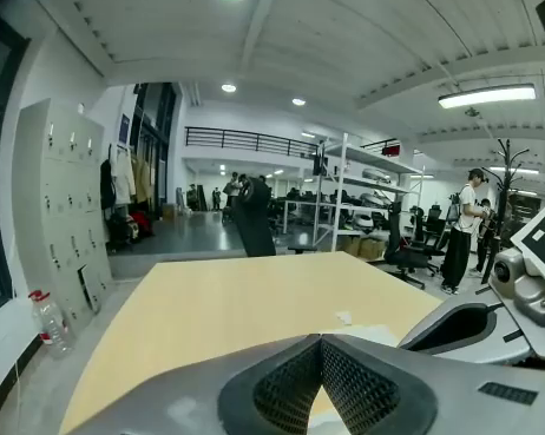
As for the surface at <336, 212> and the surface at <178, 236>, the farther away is the surface at <178, 236>.
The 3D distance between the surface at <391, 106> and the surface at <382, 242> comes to 8 ft.
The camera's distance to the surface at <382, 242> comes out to 8 ft.
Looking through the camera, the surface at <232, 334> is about 1 ft away.
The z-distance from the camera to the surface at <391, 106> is 8 ft.
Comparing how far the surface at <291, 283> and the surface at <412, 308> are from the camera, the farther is the surface at <291, 283>.
